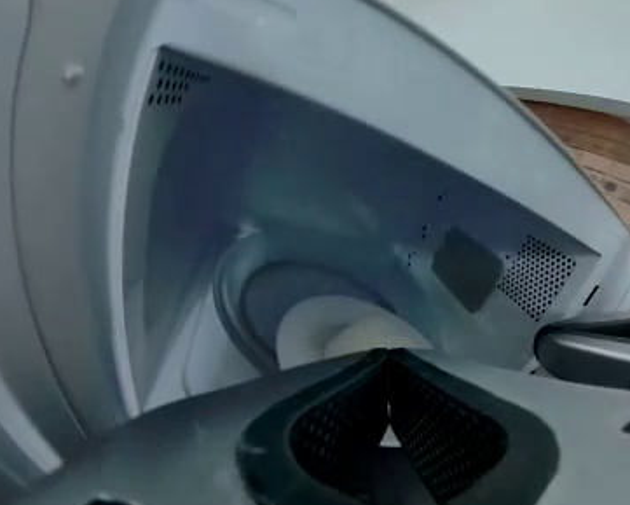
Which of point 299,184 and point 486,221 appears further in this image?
point 299,184

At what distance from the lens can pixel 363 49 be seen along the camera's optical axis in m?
0.058

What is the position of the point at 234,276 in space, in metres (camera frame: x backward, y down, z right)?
(-0.267, 0.025, -0.080)

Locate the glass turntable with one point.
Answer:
(241, 294)

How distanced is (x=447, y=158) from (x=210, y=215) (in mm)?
285

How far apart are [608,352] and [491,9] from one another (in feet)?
5.327

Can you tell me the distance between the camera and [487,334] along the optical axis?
0.225m

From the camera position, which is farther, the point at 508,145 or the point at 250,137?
the point at 250,137

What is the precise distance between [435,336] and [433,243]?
131 millimetres

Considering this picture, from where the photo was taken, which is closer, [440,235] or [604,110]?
[440,235]

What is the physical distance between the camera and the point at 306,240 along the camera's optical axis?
363 millimetres

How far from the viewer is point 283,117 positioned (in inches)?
11.41

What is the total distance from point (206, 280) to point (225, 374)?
0.316 ft

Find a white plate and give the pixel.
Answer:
(325, 329)

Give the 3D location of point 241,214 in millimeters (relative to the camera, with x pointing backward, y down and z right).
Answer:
(-350, -49, -97)

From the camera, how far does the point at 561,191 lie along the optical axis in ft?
0.290

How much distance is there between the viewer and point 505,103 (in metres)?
0.066

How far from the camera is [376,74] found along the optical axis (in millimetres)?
61

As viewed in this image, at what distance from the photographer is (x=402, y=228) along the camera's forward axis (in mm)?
394
